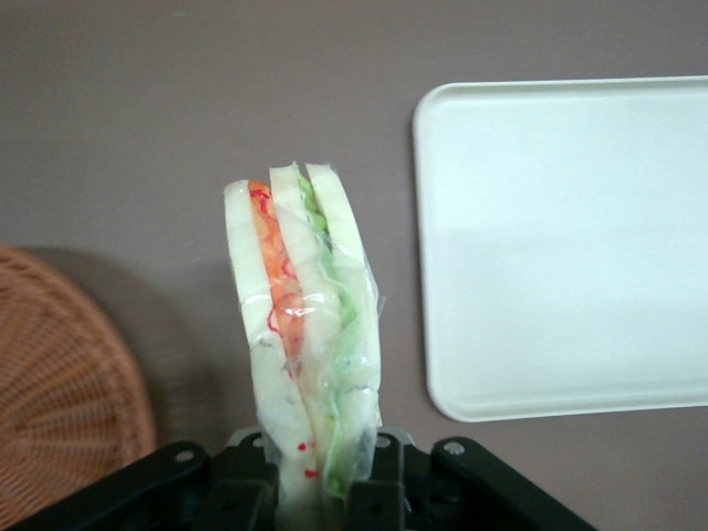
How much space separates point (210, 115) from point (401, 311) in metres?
0.217

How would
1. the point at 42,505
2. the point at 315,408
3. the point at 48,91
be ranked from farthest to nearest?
the point at 48,91 > the point at 42,505 > the point at 315,408

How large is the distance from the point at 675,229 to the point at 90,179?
18.63 inches

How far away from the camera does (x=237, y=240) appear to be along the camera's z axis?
0.124 meters

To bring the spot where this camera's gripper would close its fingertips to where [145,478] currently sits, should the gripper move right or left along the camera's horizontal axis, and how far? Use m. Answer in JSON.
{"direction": "left", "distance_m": 0.038}

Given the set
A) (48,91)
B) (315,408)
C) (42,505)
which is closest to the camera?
(315,408)

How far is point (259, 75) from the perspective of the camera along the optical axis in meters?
0.342

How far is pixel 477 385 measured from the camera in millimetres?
342

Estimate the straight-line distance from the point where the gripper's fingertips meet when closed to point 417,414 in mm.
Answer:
197

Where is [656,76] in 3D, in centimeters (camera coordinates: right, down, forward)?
(24.9, -16.1, 35.4)

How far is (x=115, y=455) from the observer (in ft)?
1.028

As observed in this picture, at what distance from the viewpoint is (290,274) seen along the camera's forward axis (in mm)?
119

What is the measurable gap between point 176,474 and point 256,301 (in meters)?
0.047

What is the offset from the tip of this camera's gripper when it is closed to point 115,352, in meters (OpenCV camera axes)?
(-0.143, 0.000, 0.110)

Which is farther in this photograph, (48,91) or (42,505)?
(48,91)

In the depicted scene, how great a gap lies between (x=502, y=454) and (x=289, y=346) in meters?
0.295

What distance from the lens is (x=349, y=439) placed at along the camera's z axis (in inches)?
4.27

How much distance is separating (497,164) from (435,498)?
0.295 m

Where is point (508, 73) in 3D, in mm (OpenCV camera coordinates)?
(124, -162, 350)

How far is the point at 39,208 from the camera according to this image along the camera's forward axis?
332 millimetres

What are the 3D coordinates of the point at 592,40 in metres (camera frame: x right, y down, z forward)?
(0.195, -0.191, 0.353)

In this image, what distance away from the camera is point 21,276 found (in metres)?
0.272

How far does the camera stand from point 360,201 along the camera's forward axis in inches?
13.50

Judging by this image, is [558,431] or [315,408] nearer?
[315,408]

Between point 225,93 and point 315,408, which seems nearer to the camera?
point 315,408

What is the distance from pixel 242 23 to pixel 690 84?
0.370m

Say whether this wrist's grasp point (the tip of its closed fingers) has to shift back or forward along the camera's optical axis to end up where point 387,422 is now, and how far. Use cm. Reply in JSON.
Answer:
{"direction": "forward", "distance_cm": 17.7}
